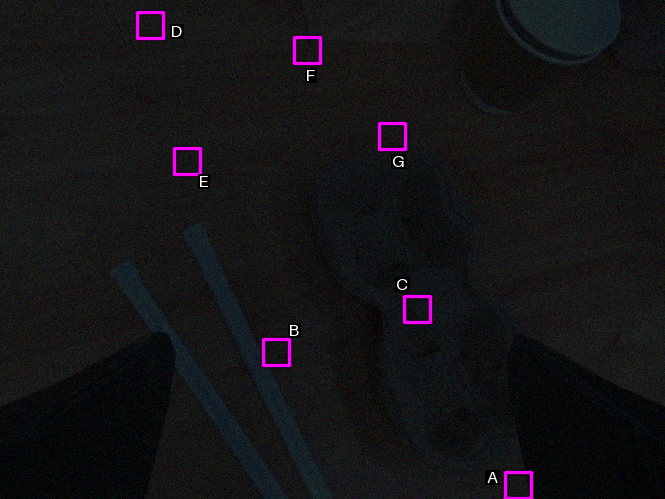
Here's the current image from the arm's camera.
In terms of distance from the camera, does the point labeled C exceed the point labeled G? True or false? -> False.
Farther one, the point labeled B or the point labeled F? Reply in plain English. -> It would be the point labeled F.
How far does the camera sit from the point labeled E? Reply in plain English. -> I'd estimate 41.9 cm.
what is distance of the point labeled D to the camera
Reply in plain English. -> Roughly 44.7 cm from the viewpoint.
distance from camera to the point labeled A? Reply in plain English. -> Close to 40.5 cm.
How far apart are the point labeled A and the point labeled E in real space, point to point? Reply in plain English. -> About 32.2 cm apart.
